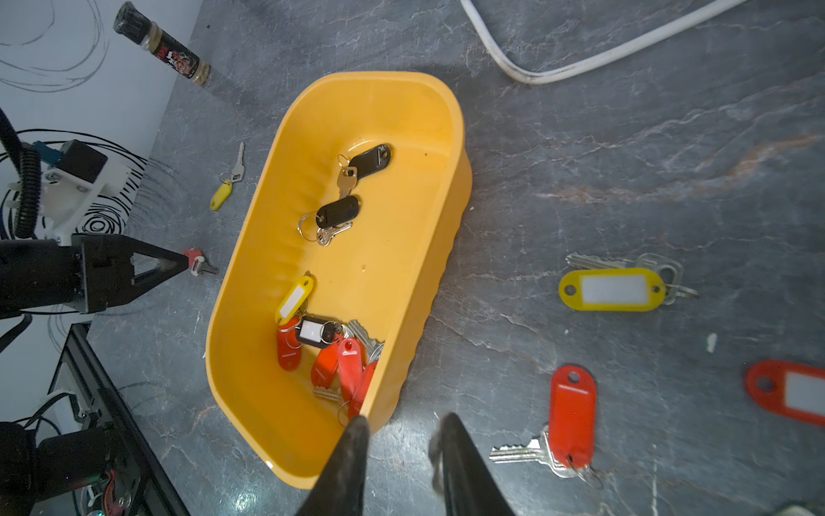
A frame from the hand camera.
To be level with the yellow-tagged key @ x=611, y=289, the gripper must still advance 7.5 centimetres.
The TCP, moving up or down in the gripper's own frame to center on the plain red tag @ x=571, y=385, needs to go 4.6 centimetres down.
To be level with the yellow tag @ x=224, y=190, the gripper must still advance 30.9 centimetres.
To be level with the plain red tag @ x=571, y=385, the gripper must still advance 5.3 centimetres.
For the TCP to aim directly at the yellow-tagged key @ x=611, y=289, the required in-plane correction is 11.5 centimetres to the right and 0.0 centimetres up.
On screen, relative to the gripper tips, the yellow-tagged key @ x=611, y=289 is higher.
